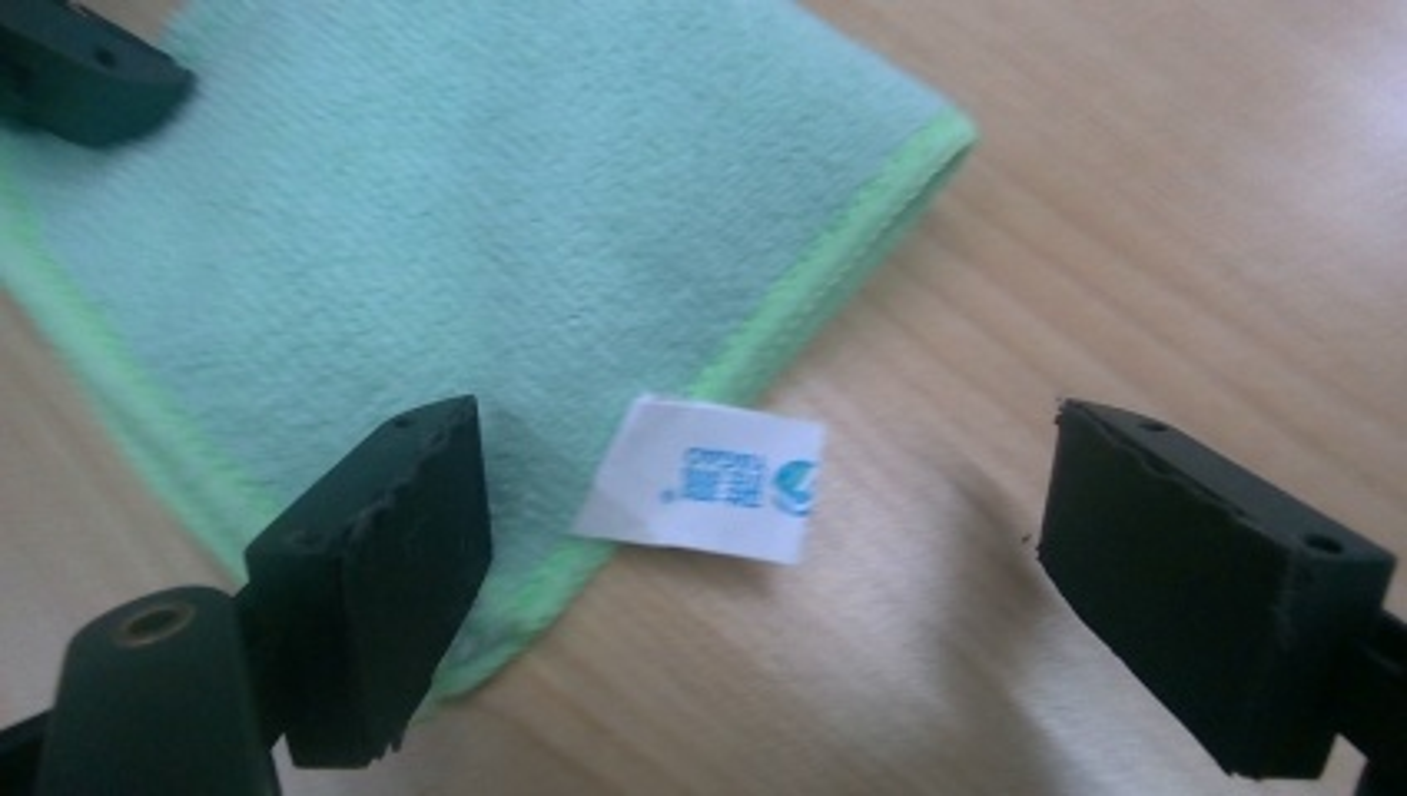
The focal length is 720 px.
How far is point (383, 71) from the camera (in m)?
0.134
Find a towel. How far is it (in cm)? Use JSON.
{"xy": [539, 207], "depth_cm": 12.3}
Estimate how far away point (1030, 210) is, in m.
0.132
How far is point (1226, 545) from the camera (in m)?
0.064
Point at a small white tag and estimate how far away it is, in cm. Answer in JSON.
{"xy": [705, 475], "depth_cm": 10.7}
